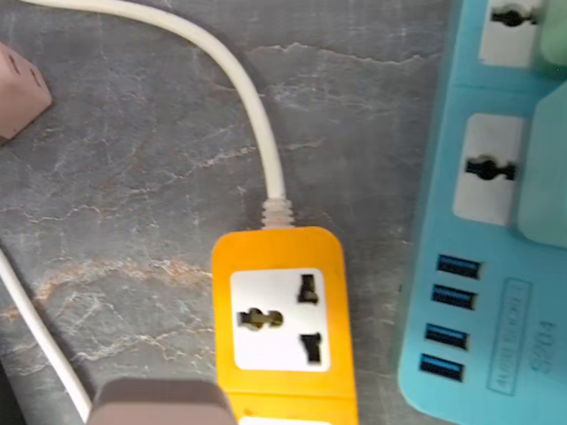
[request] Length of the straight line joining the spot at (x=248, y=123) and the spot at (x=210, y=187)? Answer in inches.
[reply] 1.3 inches
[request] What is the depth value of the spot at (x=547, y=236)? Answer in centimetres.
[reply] 15.6 centimetres
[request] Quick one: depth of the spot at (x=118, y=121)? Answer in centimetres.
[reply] 23.3 centimetres
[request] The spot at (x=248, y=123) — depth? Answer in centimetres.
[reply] 22.5 centimetres
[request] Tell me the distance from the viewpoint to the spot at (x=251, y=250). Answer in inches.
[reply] 7.4 inches
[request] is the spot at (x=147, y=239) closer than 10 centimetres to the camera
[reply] no
